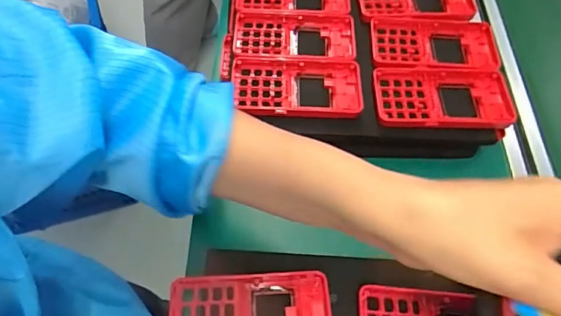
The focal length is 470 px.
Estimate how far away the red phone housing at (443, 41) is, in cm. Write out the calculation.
Edge pixels: (371, 42), (496, 47)
True span ≈ 12.8 cm
Span in pixels = sqrt((496 - 371)^2 + (47 - 42)^2) = 125 px
Distance from the camera = focal length * true span / span in pixels = 470 * 12.8 / 125 = 48.1 cm
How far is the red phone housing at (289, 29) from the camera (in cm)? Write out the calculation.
Edge pixels: (231, 33), (355, 37)
True span ≈ 12.6 cm
Span in pixels = sqrt((355 - 231)^2 + (37 - 33)^2) = 124 px
Distance from the camera = focal length * true span / span in pixels = 470 * 12.6 / 124 = 47.8 cm
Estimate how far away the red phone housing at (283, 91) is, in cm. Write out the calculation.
Edge pixels: (234, 86), (362, 91)
True span ≈ 12.2 cm
Span in pixels = sqrt((362 - 234)^2 + (91 - 86)^2) = 128 px
Distance from the camera = focal length * true span / span in pixels = 470 * 12.2 / 128 = 44.8 cm
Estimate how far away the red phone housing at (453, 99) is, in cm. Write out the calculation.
Edge pixels: (374, 95), (511, 99)
True span ≈ 12.9 cm
Span in pixels = sqrt((511 - 374)^2 + (99 - 95)^2) = 137 px
Distance from the camera = focal length * true span / span in pixels = 470 * 12.9 / 137 = 44.3 cm
